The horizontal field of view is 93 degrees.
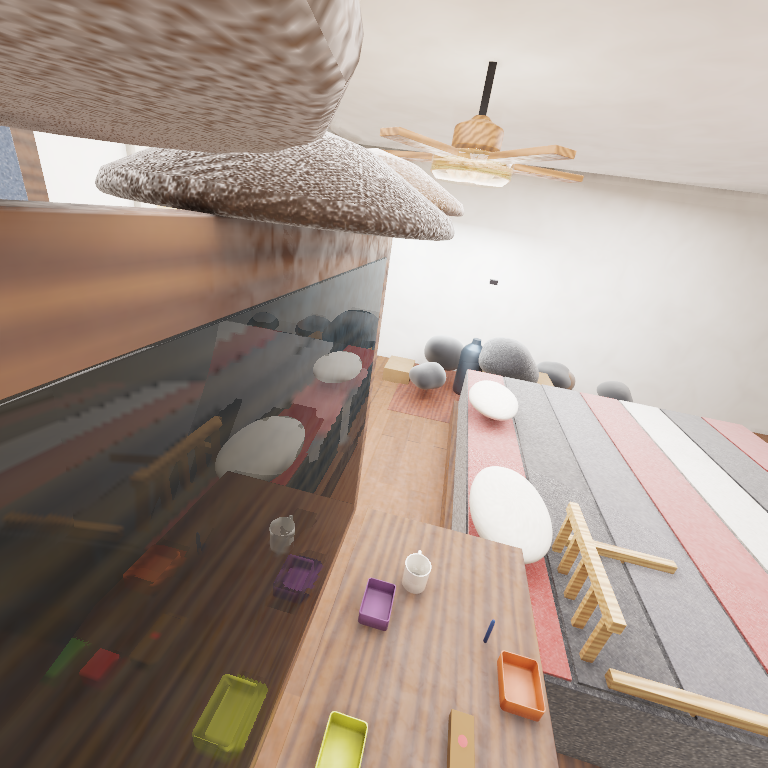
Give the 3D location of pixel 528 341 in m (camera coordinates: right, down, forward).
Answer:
(2.001, -0.588, 4.982)

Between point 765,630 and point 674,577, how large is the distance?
316mm

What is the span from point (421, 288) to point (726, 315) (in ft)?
12.228

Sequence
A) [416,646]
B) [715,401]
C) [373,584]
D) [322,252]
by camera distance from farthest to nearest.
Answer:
[715,401], [373,584], [416,646], [322,252]

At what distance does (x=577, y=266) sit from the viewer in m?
4.499

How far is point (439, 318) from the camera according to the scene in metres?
5.115

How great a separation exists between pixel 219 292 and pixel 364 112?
3.508 metres

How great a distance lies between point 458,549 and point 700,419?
133.08 inches

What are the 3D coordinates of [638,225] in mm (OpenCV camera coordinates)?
(2972, -1851, 4202)

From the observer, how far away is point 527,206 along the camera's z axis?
4.359 metres

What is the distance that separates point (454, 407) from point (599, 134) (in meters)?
2.537

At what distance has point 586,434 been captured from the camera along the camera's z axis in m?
2.806

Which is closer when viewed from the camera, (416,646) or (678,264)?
(416,646)

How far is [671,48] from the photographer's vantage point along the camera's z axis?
4.647 feet

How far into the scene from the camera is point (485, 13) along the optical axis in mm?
1369

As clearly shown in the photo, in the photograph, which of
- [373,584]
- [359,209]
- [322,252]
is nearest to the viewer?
[359,209]

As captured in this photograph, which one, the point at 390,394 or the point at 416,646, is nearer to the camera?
the point at 416,646

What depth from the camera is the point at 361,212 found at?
0.857 feet

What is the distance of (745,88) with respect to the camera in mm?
1645

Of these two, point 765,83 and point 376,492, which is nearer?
point 765,83

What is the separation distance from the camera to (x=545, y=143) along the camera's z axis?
10.258 ft

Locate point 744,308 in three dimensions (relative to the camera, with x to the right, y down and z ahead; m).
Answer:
(4.313, -0.903, 4.305)

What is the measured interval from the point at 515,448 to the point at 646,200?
11.979 feet
